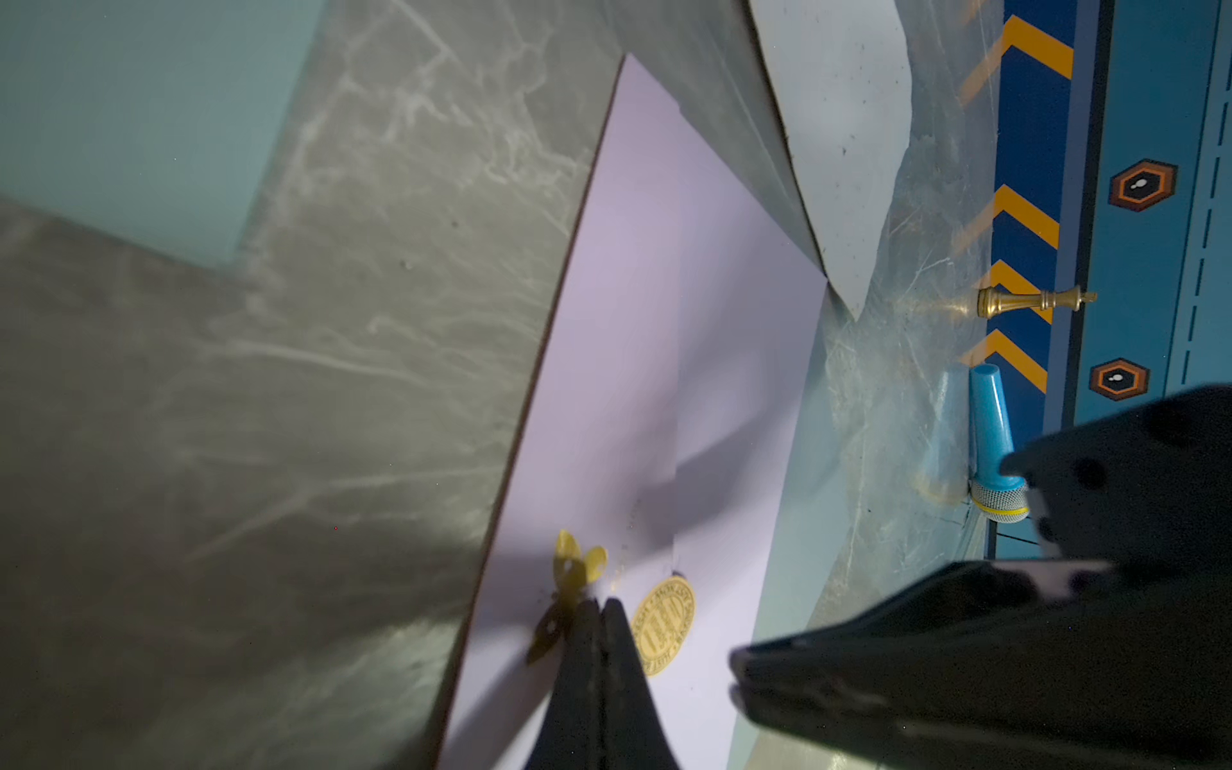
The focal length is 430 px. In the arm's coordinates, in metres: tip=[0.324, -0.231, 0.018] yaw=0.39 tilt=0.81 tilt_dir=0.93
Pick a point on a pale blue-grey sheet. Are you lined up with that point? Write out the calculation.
Pale blue-grey sheet: pixel (794, 480)
Where the gripper would land if it went straight down: (590, 612)
Gap right in the picture ≈ 0.104 m
Gap up in the picture ≈ 0.006 m
Picture right, in the arm's axes = (cos(yaw), sin(yaw)) = (cos(0.39), sin(0.39)) = (0.925, 0.380)
Picture up, in the arm's axes = (-sin(yaw), cos(yaw)) = (-0.380, 0.925)
Move = gap right × picture right + gap up × picture up = 0.104 × (0.925, 0.380) + 0.006 × (-0.380, 0.925) = (0.094, 0.045) m
Goal = tip + move = (0.324, -0.231) + (0.094, 0.045) = (0.418, -0.186) m
Distance to move = √(0.094² + 0.045²) = 0.104 m
Lined up (within 0.02 m)? 0.104 ≥ 0.02, so no
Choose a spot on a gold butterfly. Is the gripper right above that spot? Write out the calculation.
Gold butterfly: pixel (572, 566)
Where the gripper would land if it went straight down: (590, 612)
Gap right in the picture ≈ -0.005 m
Gap up in the picture ≈ 0.013 m
Picture right, in the arm's axes = (cos(yaw), sin(yaw)) = (cos(0.39), sin(0.39)) = (0.925, 0.380)
Picture up, in the arm's axes = (-sin(yaw), cos(yaw)) = (-0.380, 0.925)
Move = gap right × picture right + gap up × picture up = -0.005 × (0.925, 0.380) + 0.013 × (-0.380, 0.925) = (-0.010, 0.010) m
Goal = tip + move = (0.324, -0.231) + (-0.010, 0.010) = (0.314, -0.221) m
Distance to move = √((-0.010)² + 0.010²) = 0.014 m
Lined up (within 0.02 m)? 0.014 < 0.02, so yes
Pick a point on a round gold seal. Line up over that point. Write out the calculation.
Round gold seal: pixel (662, 627)
Where the gripper would land if it went straight down: (590, 612)
Gap right in the picture ≈ 0.026 m
Gap up in the picture ≈ -0.015 m
Picture right, in the arm's axes = (cos(yaw), sin(yaw)) = (cos(0.39), sin(0.39)) = (0.925, 0.380)
Picture up, in the arm's axes = (-sin(yaw), cos(yaw)) = (-0.380, 0.925)
Move = gap right × picture right + gap up × picture up = 0.026 × (0.925, 0.380) + (-0.015) × (-0.380, 0.925) = (0.030, -0.004) m
Goal = tip + move = (0.324, -0.231) + (0.030, -0.004) = (0.354, -0.235) m
Distance to move = √(0.030² + (-0.004)²) = 0.030 m
Lined up to begin with (within 0.02 m)? 0.030 ≥ 0.02, so no
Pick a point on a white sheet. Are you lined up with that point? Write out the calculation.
White sheet: pixel (848, 133)
Where the gripper would land if it went straight down: (590, 612)
Gap right in the picture ≈ 0.143 m
Gap up in the picture ≈ 0.138 m
Picture right, in the arm's axes = (cos(yaw), sin(yaw)) = (cos(0.39), sin(0.39)) = (0.925, 0.380)
Picture up, in the arm's axes = (-sin(yaw), cos(yaw)) = (-0.380, 0.925)
Move = gap right × picture right + gap up × picture up = 0.143 × (0.925, 0.380) + 0.138 × (-0.380, 0.925) = (0.080, 0.182) m
Goal = tip + move = (0.324, -0.231) + (0.080, 0.182) = (0.404, -0.049) m
Distance to move = √(0.080² + 0.182²) = 0.199 m
Lined up (within 0.02 m)? 0.199 ≥ 0.02, so no
